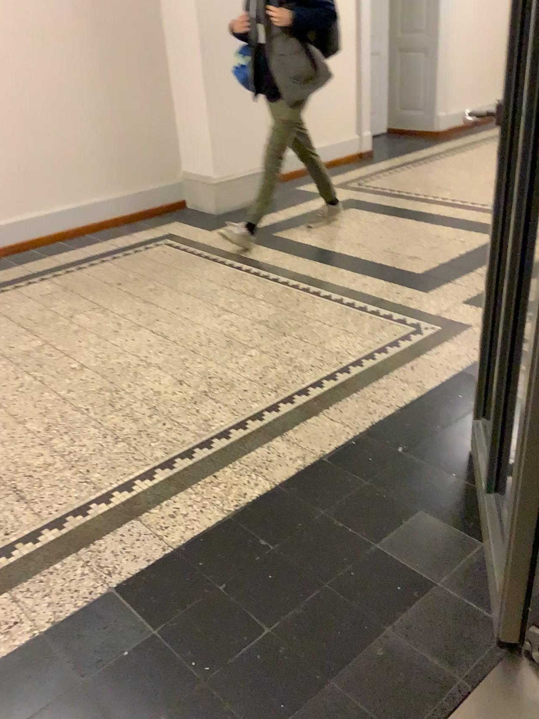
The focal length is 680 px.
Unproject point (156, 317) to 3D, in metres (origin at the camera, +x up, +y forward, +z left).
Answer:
(0.22, 3.49, 0.58)

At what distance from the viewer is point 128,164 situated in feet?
16.3

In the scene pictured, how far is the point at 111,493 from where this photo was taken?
219 centimetres

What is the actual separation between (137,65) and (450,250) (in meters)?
2.57

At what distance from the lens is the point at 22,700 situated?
1512 millimetres

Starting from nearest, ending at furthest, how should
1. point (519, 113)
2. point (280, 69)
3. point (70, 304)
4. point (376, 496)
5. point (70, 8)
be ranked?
point (519, 113), point (376, 496), point (70, 304), point (280, 69), point (70, 8)

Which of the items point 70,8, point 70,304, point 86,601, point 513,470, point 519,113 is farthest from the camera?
point 70,8

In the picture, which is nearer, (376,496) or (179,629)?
(179,629)

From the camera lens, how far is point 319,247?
13.9 feet

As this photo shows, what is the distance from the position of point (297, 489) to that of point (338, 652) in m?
0.63

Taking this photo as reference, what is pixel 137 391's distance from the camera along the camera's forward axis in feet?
9.21

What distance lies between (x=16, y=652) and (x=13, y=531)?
477 millimetres

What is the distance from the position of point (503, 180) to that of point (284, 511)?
111 cm

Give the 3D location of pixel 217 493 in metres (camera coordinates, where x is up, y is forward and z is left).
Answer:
(-0.42, 2.15, 0.17)

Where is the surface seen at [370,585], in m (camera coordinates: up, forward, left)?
(-0.59, 1.75, -0.26)

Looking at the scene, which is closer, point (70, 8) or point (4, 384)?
point (4, 384)

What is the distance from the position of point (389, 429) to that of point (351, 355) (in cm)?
63

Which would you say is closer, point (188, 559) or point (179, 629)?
point (179, 629)

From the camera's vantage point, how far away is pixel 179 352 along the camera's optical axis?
311 cm

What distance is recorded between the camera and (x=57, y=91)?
4.41 meters

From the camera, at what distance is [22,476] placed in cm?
230

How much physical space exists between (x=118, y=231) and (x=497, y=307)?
12.1 ft

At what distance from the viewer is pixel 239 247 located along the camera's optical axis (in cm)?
436
